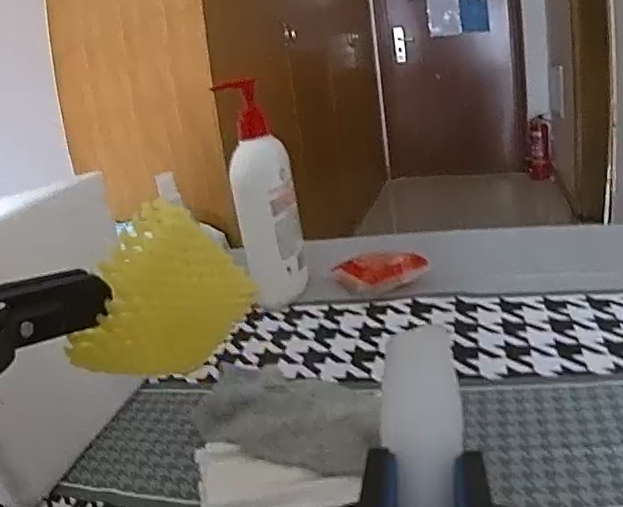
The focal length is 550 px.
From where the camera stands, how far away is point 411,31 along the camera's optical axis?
11.829 feet

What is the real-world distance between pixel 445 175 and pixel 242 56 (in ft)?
8.257

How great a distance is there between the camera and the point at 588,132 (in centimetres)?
249.2

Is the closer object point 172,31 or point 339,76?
point 172,31

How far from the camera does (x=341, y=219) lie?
2779mm

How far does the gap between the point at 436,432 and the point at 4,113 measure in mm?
1699

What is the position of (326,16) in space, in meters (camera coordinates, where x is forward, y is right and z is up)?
(2.601, 0.032, 1.213)

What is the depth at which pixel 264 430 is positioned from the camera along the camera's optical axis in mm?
301

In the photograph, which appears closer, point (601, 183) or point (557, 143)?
point (601, 183)

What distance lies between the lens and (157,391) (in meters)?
0.388

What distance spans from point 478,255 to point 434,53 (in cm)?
348.7

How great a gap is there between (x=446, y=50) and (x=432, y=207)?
124.4 cm

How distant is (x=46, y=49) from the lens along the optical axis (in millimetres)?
1572

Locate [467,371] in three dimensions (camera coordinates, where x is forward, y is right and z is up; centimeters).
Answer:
(33.6, 10.1, -7.7)

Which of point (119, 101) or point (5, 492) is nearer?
point (5, 492)

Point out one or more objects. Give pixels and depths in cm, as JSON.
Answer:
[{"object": "grey table", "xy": [511, 249], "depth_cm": 51.0}, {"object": "folded white cloth", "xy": [265, 489], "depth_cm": 26.0}, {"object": "translucent white cylinder", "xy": [420, 422], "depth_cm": 12.7}, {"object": "grey sock", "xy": [291, 419], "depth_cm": 30.6}, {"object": "black-and-white houndstooth cloth", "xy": [600, 362], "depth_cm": 31.2}, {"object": "red snack packet", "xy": [380, 269], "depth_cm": 46.0}]

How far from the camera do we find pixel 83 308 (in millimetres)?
180

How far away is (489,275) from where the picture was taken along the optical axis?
466mm
